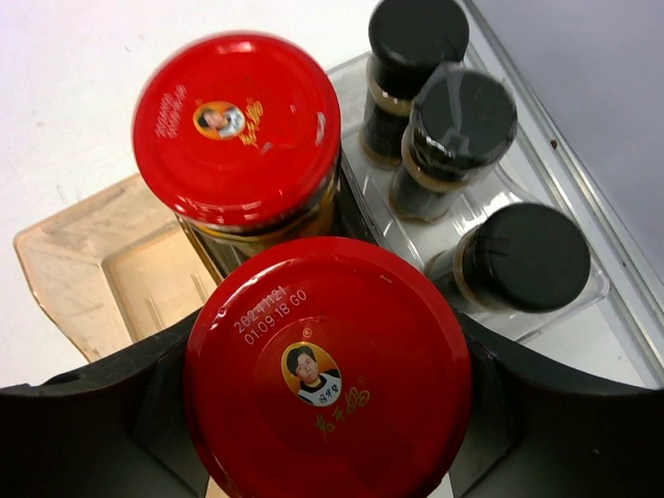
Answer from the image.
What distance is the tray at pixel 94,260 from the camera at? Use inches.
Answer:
9.6 in
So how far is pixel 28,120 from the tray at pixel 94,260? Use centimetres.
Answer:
12.1 cm
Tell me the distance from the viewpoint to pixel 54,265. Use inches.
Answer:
8.2 in
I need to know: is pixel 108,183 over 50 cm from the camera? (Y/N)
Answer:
N
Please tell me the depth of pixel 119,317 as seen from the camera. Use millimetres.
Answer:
247 mm
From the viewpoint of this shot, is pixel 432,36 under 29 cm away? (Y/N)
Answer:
Y
